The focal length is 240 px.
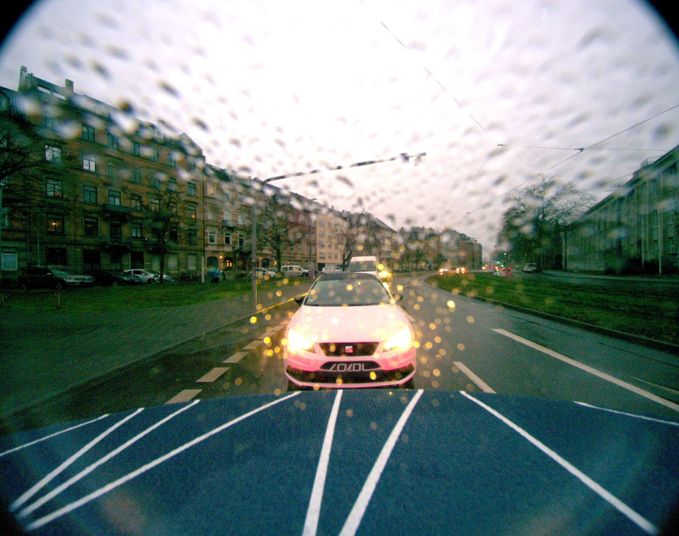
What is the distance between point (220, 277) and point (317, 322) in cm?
2163

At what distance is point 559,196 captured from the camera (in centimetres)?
4324

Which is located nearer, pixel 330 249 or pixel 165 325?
pixel 165 325

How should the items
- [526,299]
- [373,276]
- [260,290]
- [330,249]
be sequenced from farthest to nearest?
[330,249]
[260,290]
[373,276]
[526,299]

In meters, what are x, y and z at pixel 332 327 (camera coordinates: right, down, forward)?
(-0.11, 0.76, 3.22)

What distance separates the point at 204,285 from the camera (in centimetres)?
2052

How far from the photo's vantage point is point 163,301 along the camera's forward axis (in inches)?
454

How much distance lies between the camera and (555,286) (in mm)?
15858

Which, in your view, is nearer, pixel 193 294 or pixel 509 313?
pixel 509 313

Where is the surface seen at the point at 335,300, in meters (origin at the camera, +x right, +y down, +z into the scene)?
(-0.13, 0.72, 5.78)

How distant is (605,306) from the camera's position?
330 inches

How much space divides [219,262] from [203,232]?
506 centimetres

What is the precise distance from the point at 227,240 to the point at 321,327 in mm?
47475

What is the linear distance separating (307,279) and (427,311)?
22.2 meters

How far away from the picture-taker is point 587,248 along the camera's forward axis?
5208cm

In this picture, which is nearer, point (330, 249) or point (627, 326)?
point (627, 326)

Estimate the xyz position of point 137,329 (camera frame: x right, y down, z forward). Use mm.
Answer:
(-5533, 1600, 6487)

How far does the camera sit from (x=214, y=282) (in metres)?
22.5

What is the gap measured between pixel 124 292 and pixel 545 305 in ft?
73.7

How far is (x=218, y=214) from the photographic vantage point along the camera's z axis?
3812 centimetres

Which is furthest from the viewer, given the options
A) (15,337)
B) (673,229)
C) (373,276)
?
(673,229)

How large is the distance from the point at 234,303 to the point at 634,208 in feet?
160

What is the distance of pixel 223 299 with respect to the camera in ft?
40.1
